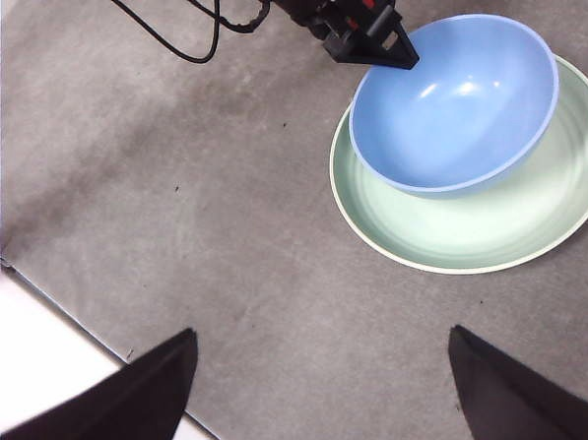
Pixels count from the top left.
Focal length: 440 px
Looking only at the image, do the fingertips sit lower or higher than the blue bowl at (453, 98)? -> lower
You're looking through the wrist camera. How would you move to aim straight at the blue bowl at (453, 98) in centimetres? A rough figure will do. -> 10 to the right and 4 up
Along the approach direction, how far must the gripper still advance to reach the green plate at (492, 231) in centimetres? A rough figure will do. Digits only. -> 20
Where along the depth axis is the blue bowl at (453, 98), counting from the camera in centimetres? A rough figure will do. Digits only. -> 35
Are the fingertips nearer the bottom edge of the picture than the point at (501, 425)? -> no
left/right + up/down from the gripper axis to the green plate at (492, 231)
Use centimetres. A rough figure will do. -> 12 to the right and 4 down
